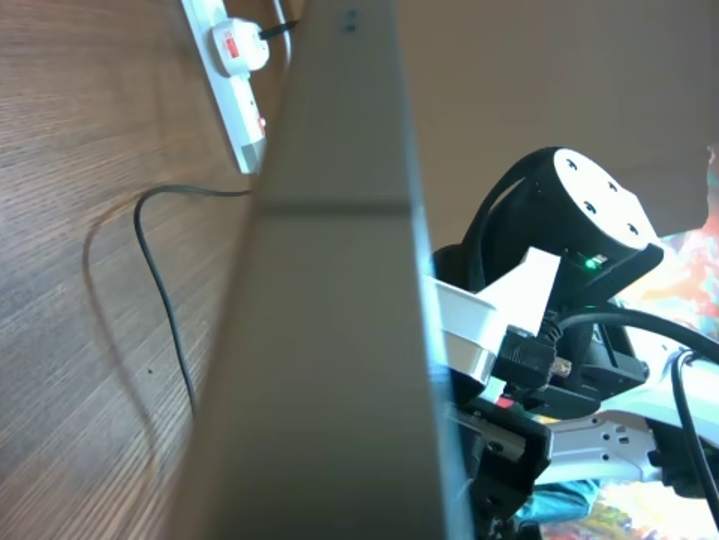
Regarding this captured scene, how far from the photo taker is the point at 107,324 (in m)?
0.300

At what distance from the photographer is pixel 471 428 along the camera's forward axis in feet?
0.600

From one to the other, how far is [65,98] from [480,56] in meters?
0.674

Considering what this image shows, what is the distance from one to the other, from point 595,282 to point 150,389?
282mm

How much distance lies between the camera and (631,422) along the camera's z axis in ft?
1.427

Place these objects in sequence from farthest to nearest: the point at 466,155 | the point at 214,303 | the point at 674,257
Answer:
1. the point at 674,257
2. the point at 466,155
3. the point at 214,303

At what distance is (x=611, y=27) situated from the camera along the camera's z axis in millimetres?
763

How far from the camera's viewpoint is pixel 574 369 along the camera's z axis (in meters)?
0.240

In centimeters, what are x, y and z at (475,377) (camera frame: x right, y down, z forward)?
(3.2, 3.0, 13.5)

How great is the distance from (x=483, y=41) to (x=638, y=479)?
2.181ft

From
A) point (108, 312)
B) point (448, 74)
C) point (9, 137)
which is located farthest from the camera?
point (448, 74)

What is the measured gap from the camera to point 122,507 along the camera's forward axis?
0.942 feet

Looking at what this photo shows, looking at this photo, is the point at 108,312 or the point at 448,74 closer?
the point at 108,312

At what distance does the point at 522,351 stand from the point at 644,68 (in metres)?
0.854

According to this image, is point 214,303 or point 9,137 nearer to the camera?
point 9,137

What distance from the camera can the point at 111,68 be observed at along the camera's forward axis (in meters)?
0.348

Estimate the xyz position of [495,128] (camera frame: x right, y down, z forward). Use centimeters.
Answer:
(23.6, -24.7, 84.9)

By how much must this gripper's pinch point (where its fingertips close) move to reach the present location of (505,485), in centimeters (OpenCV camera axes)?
(6.1, 5.4, 10.2)

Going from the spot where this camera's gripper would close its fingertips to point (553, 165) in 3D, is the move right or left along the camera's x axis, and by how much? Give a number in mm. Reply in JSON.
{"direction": "right", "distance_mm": 83}

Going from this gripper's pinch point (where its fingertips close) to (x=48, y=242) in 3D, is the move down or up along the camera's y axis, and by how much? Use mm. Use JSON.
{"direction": "up", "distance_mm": 50}

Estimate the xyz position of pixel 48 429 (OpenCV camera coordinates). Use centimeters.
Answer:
(-16.2, 8.3, 24.9)

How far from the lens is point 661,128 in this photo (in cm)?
83.4

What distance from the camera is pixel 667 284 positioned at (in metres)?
2.558

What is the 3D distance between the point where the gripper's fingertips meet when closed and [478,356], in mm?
51

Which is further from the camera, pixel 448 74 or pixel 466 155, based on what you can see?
pixel 466 155

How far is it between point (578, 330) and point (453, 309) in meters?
0.122

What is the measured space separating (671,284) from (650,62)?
216.7cm
